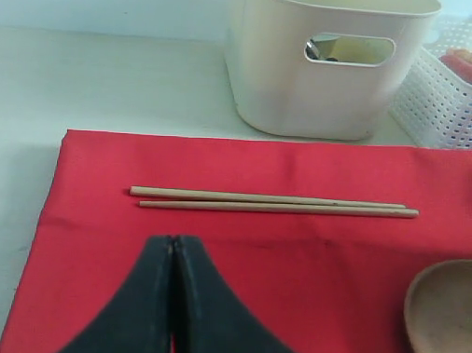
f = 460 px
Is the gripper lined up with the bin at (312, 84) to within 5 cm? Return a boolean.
false
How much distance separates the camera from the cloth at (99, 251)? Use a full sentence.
The estimated depth of the cloth at (99, 251) from the camera is 32 cm.
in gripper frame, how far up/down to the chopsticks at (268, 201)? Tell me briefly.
Shift 10 cm down.
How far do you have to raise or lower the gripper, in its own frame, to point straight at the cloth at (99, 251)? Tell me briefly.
Move the gripper 11 cm down.
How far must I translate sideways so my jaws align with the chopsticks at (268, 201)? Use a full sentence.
In the left-right direction, the chopsticks at (268, 201) are displaced from the claw by 8 cm right.
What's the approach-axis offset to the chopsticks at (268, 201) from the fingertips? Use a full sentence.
Depth-wise, along the approach, the chopsticks at (268, 201) lie in front of the fingers by 24 cm.
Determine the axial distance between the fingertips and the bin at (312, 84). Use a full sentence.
Counting only the direction the gripper points, the bin at (312, 84) is ahead of the jaw tips by 33 cm.
